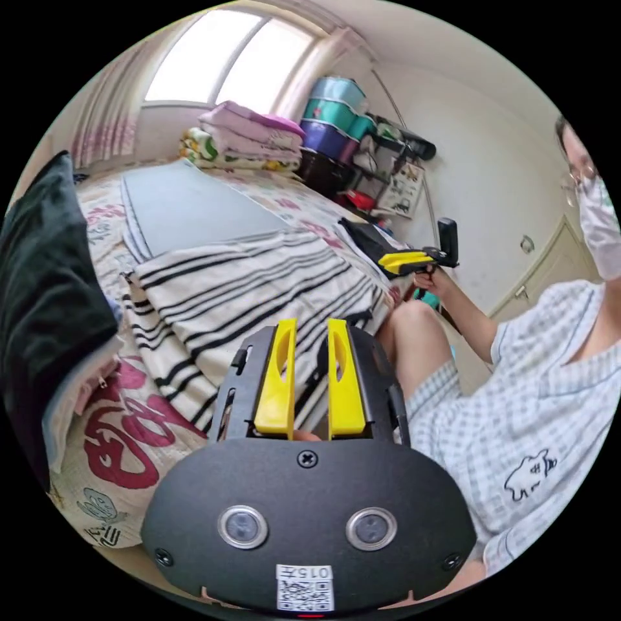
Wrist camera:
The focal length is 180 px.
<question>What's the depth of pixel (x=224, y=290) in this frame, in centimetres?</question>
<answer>Approx. 32.1 centimeters</answer>
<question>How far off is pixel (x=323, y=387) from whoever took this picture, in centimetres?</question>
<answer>Approx. 27.7 centimeters</answer>
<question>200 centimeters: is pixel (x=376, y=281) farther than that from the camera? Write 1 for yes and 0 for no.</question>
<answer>0</answer>
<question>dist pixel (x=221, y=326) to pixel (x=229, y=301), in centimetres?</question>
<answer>Approx. 5.5 centimeters</answer>
